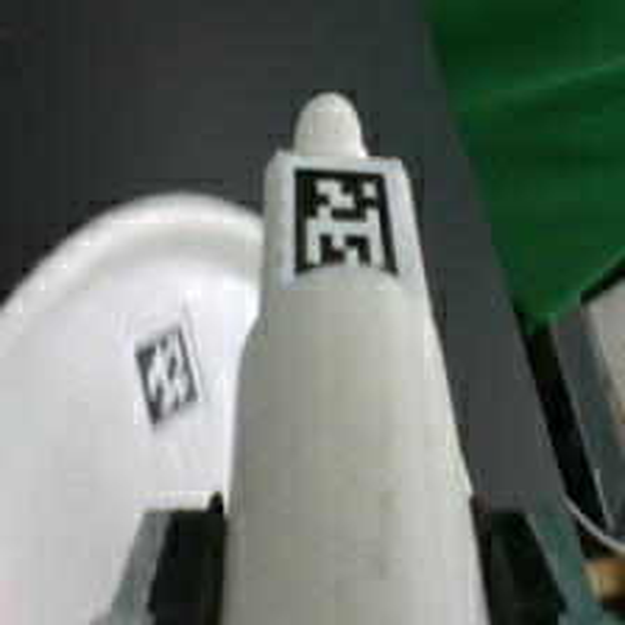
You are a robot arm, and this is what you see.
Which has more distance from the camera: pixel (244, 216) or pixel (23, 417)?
pixel (244, 216)

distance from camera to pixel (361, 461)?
6.8 cm

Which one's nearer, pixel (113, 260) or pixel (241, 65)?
pixel (113, 260)

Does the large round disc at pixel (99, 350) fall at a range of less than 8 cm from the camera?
no

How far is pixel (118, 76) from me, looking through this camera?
19.5 cm

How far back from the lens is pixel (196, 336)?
18.7 cm

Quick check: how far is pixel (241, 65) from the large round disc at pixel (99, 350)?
12.0 cm

